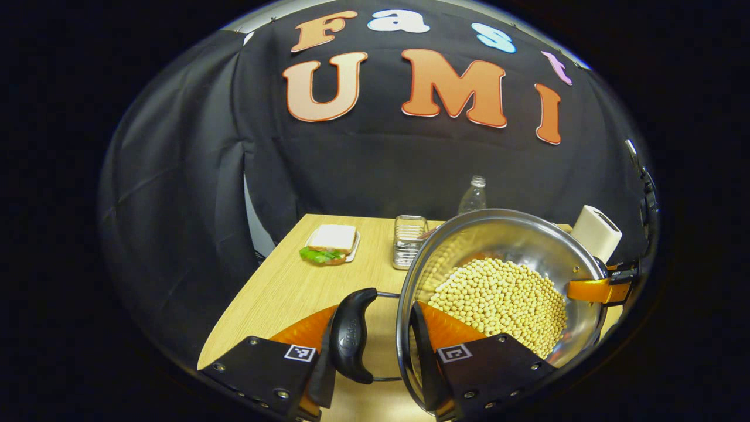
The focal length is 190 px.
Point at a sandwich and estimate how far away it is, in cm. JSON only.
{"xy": [329, 247], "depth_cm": 41.4}
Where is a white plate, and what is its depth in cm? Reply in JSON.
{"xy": [350, 257], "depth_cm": 43.9}
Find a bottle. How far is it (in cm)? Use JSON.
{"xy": [472, 201], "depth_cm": 37.4}
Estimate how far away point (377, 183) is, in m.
0.673
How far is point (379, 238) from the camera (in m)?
0.524
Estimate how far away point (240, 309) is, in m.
0.268
